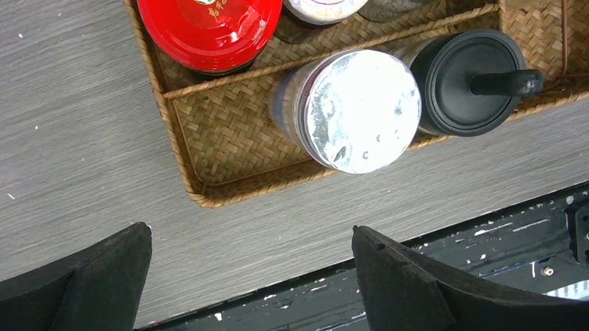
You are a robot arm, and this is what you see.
The approach depth from the fingertips to the black-capped shaker located at (473, 82) is about 8.8cm.
Measured sideways from the fingers, the position of the black-capped shaker located at (473, 82) is 12.6cm to the right.
The gap between the jaw tips and the silver-lidded shaker located at (362, 109) is about 7.5cm.
The arm's lateral step to align the jaws with the red-lidded jar located at (209, 27) is 1.9cm to the left.
The red-lidded jar located at (209, 27) appears at a camera distance of 15.3cm.
